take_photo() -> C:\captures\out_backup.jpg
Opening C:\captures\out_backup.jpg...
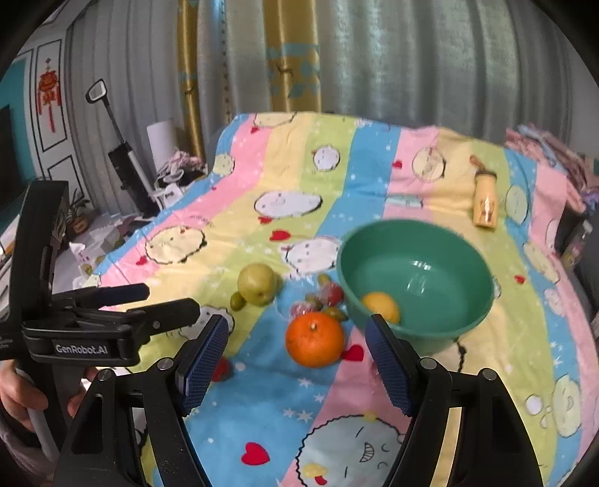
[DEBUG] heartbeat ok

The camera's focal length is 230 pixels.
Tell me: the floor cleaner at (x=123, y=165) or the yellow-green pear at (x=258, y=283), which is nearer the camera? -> the yellow-green pear
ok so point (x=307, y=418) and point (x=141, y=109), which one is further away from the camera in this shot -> point (x=141, y=109)
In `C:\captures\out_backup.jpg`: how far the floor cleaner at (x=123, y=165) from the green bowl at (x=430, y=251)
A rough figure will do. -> 153 cm
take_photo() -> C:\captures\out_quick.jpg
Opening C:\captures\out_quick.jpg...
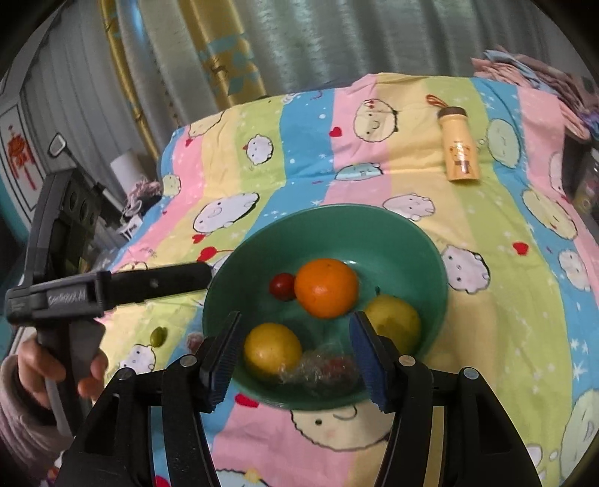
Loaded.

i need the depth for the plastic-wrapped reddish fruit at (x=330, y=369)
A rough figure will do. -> 17 cm
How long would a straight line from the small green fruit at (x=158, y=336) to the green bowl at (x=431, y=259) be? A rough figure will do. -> 34 cm
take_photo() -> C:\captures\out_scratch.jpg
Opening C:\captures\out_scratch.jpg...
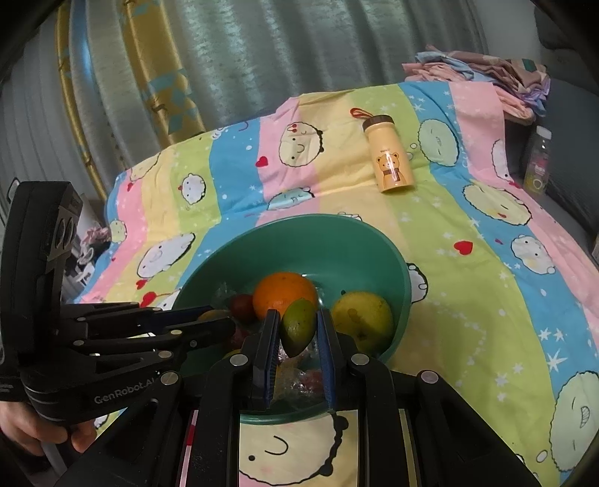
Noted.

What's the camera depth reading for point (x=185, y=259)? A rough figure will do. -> 41 cm
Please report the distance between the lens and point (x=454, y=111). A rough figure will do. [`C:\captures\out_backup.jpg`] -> 69 cm
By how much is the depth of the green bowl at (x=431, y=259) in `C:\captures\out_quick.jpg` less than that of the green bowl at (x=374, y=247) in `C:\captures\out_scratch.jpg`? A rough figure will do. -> 3 cm
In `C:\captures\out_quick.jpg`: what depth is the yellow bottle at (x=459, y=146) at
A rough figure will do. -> 29 cm
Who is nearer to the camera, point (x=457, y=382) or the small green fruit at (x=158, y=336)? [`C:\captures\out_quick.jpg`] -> point (x=457, y=382)
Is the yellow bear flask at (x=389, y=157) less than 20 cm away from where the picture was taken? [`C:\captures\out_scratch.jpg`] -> nope
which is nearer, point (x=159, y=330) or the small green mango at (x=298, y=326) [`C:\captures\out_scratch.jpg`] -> the small green mango at (x=298, y=326)
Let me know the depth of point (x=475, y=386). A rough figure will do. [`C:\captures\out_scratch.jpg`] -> 13 cm
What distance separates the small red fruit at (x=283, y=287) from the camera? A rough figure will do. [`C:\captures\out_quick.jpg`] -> 26 cm
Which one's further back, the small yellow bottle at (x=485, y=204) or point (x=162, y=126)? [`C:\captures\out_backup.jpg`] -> point (x=162, y=126)
